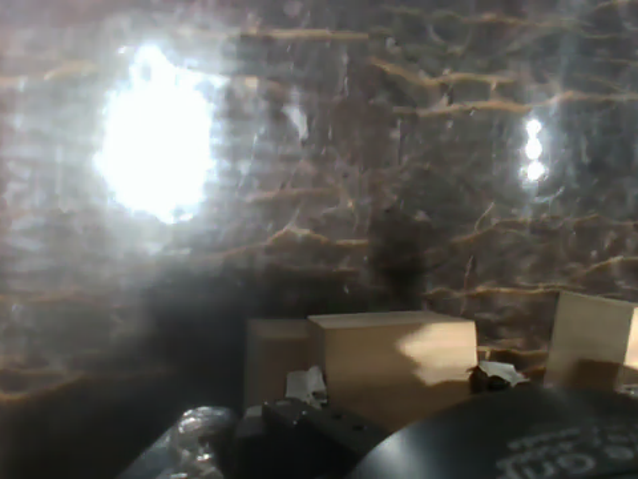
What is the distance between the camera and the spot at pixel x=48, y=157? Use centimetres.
I'd estimate 27.4 centimetres.
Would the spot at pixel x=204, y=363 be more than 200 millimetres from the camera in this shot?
Yes.
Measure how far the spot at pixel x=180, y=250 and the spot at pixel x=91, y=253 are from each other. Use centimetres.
My estimate is 4.1 centimetres.
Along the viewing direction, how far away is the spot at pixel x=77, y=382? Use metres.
The camera is 0.282 metres from the spot at pixel x=77, y=382.
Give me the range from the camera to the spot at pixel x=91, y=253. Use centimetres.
It's roughly 28.0 centimetres from the lens.
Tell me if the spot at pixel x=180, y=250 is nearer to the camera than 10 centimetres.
No.
